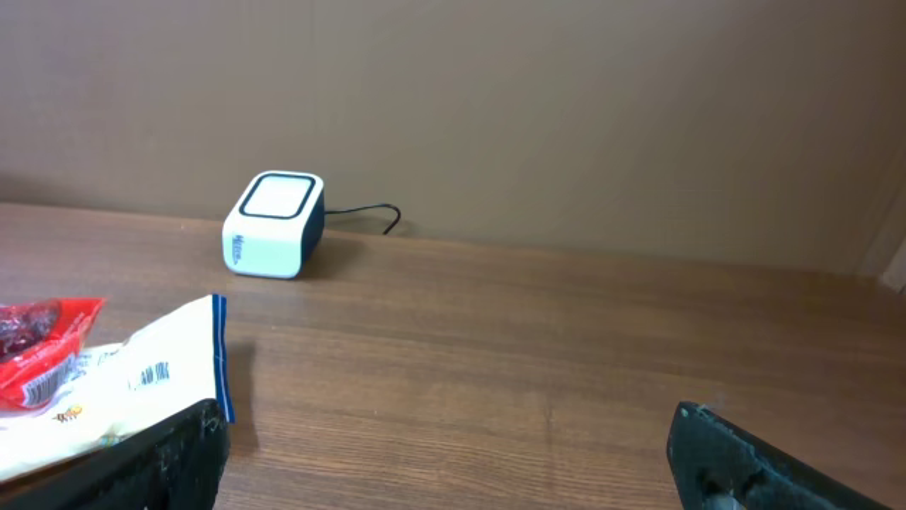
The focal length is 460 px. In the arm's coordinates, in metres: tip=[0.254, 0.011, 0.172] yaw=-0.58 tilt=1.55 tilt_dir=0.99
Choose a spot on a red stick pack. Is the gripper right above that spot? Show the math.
Red stick pack: pixel (46, 326)
Where the gripper would land: below the image
Gap right in the image ≈ -0.270 m
Gap up in the image ≈ 0.190 m
Image right, in the arm's axes = (cos(yaw), sin(yaw)) = (cos(-0.58), sin(-0.58)) = (0.836, -0.548)
Image up, in the arm's axes = (-sin(yaw), cos(yaw)) = (0.548, 0.836)
Move = gap right × image right + gap up × image up = -0.270 × (0.836, -0.548) + 0.190 × (0.548, 0.836) = (-0.122, 0.307) m
Target = tip + move = (0.254, 0.011) + (-0.122, 0.307) = (0.132, 0.318) m
Distance to move = √((-0.122)² + 0.307²) = 0.330 m
Lined up (within 0.02 m)? 0.330 ≥ 0.02, so no
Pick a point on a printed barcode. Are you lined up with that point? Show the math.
Printed barcode: pixel (38, 390)
Where the gripper would land: below the image
Gap right in the image ≈ -0.240 m
Gap up in the image ≈ 0.143 m
Image right, in the arm's axes = (cos(yaw), sin(yaw)) = (cos(-0.58), sin(-0.58)) = (0.836, -0.548)
Image up, in the arm's axes = (-sin(yaw), cos(yaw)) = (0.548, 0.836)
Move = gap right × image right + gap up × image up = -0.240 × (0.836, -0.548) + 0.143 × (0.548, 0.836) = (-0.122, 0.251) m
Target = tip + move = (0.254, 0.011) + (-0.122, 0.251) = (0.132, 0.262) m
Distance to move = √((-0.122)² + 0.251²) = 0.279 m
Lined up (within 0.02 m)? 0.279 ≥ 0.02, so no
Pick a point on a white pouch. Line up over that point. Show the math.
White pouch: pixel (139, 377)
Where the gripper would land: below the image
Gap right in the image ≈ -0.193 m
Gap up in the image ≈ 0.161 m
Image right, in the arm's axes = (cos(yaw), sin(yaw)) = (cos(-0.58), sin(-0.58)) = (0.836, -0.548)
Image up, in the arm's axes = (-sin(yaw), cos(yaw)) = (0.548, 0.836)
Move = gap right × image right + gap up × image up = -0.193 × (0.836, -0.548) + 0.161 × (0.548, 0.836) = (-0.073, 0.240) m
Target = tip + move = (0.254, 0.011) + (-0.073, 0.240) = (0.181, 0.251) m
Distance to move = √((-0.073)² + 0.240²) = 0.251 m
Lined up already (within 0.02 m)? 0.251 ≥ 0.02, so no
